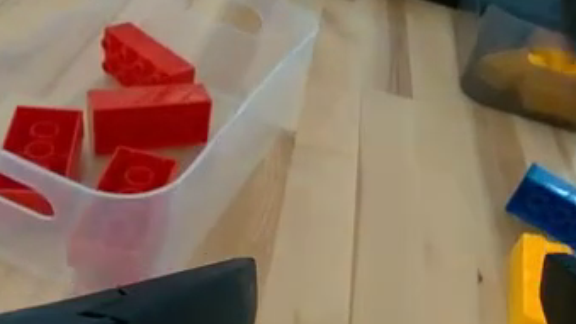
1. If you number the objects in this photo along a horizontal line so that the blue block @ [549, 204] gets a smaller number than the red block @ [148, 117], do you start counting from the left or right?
right
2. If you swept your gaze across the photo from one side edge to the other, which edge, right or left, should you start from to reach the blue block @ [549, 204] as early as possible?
right
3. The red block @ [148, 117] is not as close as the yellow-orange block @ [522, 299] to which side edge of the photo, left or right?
right
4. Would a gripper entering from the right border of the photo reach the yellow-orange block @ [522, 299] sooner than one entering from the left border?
yes
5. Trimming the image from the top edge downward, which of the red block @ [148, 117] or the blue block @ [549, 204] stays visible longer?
the blue block
